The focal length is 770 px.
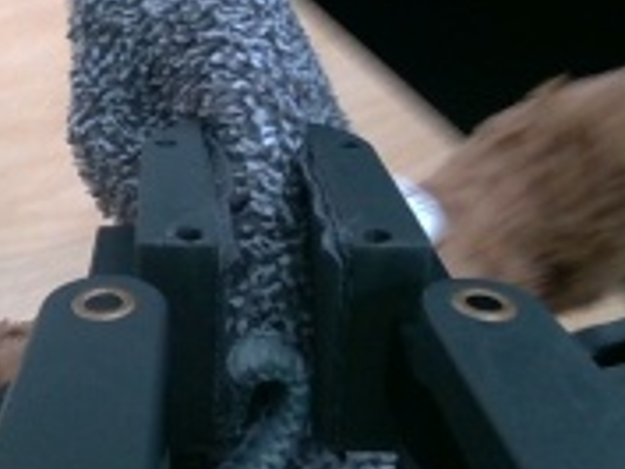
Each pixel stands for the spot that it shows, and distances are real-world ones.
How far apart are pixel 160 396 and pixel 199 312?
0.068 ft

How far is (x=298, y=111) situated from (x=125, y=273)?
0.04 metres

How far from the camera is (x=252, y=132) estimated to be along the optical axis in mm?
108

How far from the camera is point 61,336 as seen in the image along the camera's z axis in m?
0.07

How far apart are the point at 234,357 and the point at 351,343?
0.02m

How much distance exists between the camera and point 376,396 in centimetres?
9.1

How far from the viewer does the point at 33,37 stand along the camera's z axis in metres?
0.39

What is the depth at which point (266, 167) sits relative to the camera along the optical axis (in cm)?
10.5

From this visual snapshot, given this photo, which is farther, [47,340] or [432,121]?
[432,121]

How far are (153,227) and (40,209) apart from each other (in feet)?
0.81

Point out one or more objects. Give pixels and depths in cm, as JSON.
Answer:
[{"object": "cap", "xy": [188, 26], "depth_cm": 11.7}]

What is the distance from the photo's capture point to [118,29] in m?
0.12

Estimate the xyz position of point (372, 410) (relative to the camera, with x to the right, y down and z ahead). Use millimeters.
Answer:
(6, 20, 91)

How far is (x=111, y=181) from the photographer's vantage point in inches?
4.82

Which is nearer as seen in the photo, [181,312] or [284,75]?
[181,312]

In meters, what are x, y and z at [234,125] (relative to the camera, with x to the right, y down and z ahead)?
(-0.011, -0.016, 0.109)

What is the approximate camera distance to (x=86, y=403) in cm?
6.2

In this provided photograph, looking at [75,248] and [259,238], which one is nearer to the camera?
[259,238]
